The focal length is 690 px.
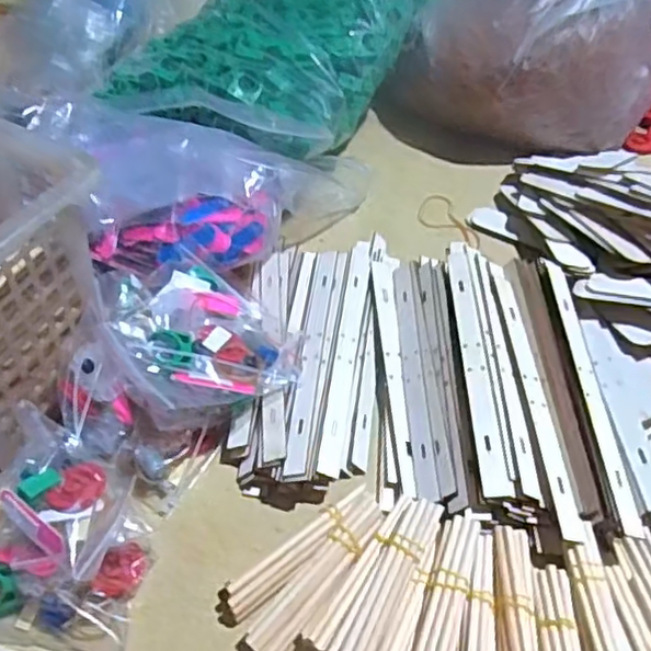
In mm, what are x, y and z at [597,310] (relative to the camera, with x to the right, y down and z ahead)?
(197, -11, 505)

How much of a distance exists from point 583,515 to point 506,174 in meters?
0.34

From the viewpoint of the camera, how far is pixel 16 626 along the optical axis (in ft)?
1.24

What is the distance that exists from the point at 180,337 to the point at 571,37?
1.397 ft

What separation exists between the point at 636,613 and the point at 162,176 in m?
0.41

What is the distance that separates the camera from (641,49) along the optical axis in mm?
644

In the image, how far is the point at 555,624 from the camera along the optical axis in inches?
14.54

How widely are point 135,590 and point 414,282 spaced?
0.952 feet

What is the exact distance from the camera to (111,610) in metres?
0.38

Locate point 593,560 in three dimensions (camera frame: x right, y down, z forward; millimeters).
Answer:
(148, 130, 389)

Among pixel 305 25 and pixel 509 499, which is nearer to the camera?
pixel 509 499

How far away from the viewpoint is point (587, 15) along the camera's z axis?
0.60 metres

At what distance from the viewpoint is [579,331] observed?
47.6 cm

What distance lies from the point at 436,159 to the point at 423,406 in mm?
305

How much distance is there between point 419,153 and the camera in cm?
66.7

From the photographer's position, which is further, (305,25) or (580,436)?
(305,25)

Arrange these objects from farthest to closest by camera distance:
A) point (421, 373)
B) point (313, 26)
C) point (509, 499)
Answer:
point (313, 26), point (421, 373), point (509, 499)

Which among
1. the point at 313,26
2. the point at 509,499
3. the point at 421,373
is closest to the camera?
the point at 509,499

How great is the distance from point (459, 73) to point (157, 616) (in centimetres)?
50.4

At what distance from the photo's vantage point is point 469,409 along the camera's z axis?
439 millimetres

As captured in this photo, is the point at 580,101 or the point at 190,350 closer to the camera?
the point at 190,350

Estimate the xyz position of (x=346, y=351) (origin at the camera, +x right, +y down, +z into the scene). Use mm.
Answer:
(15, 18, 481)

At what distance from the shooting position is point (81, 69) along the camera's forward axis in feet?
2.12
